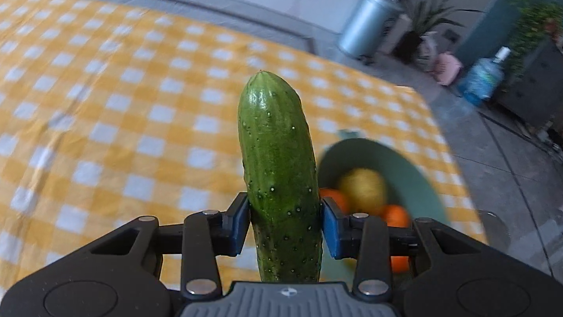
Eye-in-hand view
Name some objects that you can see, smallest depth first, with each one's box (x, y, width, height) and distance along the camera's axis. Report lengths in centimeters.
1. yellow fruit: [339, 168, 48, 47]; 33.5 cm
2. orange fruit: [381, 205, 31, 22]; 34.9 cm
3. green bowl: [318, 138, 132, 148]; 37.3 cm
4. pink bag: [433, 52, 29, 34]; 201.9 cm

